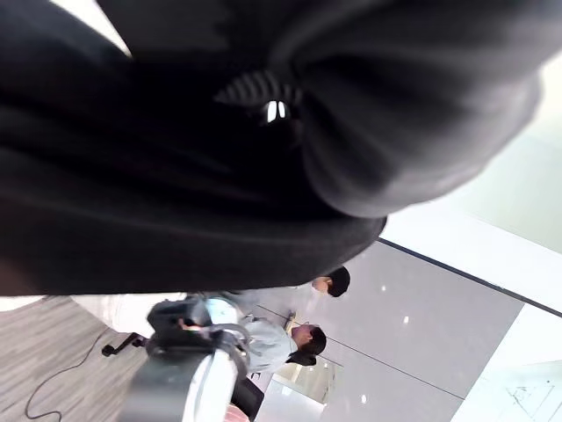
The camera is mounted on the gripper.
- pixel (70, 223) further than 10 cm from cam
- no
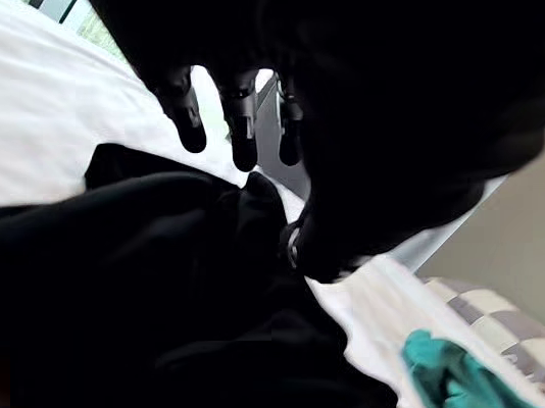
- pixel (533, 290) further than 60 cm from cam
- yes
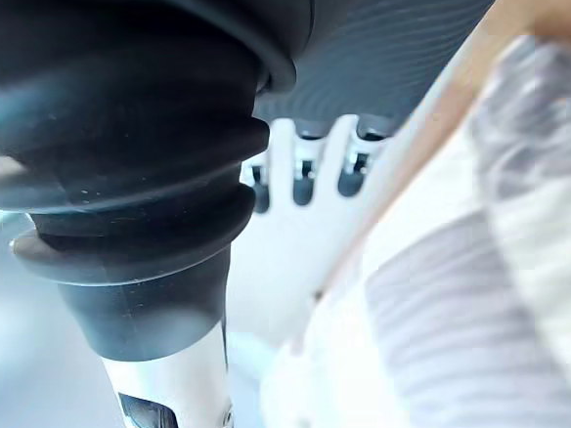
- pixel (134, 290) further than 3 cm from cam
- yes
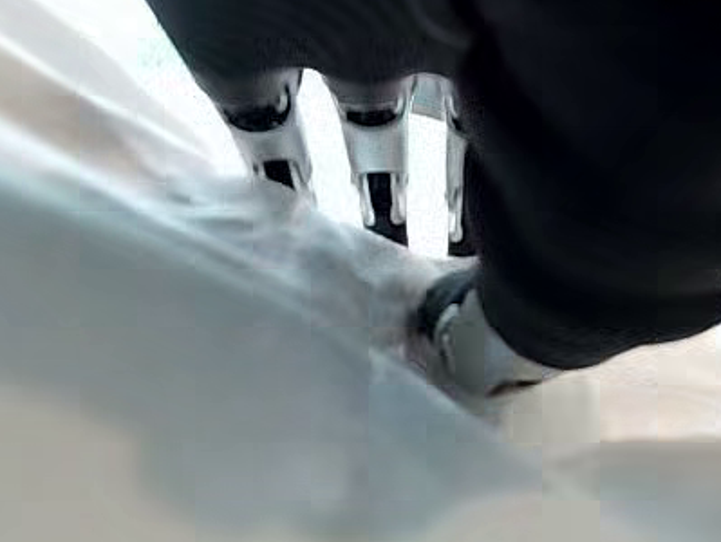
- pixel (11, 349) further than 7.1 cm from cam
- yes
